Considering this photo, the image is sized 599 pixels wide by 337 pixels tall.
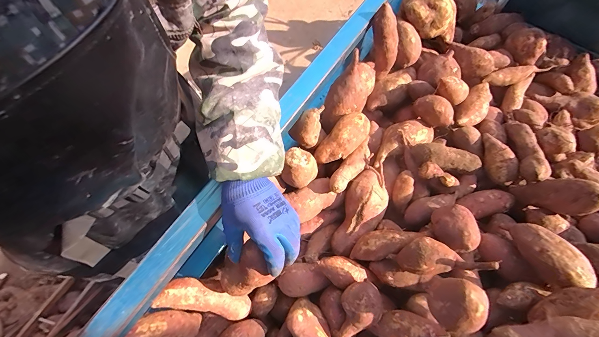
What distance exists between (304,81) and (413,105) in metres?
0.275

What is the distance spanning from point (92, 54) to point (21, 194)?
0.390 ft

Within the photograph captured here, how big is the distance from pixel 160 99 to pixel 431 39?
0.716 metres

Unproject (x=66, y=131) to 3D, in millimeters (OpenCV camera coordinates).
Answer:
(-151, -24, 179)

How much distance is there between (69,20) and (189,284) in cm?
40.2

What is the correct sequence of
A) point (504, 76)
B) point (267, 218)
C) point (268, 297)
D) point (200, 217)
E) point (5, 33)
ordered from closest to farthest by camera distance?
point (5, 33), point (267, 218), point (200, 217), point (268, 297), point (504, 76)

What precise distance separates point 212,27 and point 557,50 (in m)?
0.910

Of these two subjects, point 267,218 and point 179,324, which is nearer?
point 267,218

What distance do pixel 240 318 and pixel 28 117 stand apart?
44.4cm

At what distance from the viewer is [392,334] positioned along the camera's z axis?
42.2 centimetres

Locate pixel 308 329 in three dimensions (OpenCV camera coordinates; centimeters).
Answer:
(1.5, 26.1, 44.7)

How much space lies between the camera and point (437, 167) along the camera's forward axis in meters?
0.527

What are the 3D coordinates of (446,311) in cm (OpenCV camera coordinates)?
(17.5, 17.0, 32.8)

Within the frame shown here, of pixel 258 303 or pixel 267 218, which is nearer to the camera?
pixel 267 218

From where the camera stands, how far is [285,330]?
50.3 cm

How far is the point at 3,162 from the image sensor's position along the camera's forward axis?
0.169 m

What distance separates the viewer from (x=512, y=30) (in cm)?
67.3

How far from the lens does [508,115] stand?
633 millimetres

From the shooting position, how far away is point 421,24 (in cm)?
67.4

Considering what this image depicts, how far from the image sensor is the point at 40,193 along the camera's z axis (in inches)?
8.32

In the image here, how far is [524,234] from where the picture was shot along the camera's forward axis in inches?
16.77

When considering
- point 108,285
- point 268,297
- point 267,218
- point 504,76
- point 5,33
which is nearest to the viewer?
point 5,33

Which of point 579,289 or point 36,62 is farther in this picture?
point 579,289
